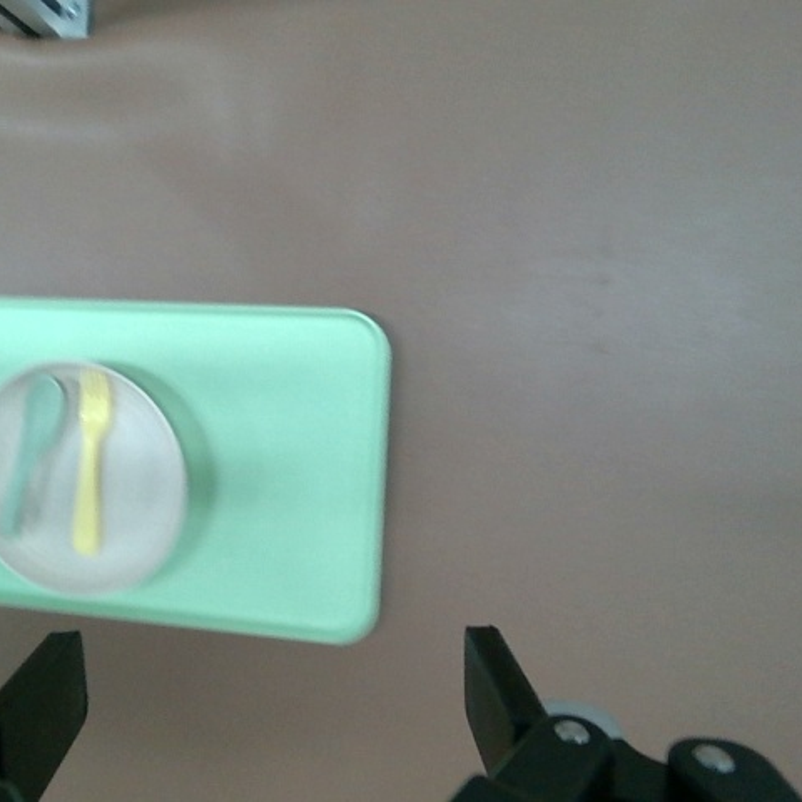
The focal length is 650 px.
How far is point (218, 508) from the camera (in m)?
0.54
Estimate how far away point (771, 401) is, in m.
0.46
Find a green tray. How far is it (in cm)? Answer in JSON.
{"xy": [271, 393], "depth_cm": 51.8}
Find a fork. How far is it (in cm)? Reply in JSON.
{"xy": [97, 405], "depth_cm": 54.0}
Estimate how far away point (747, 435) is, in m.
0.46
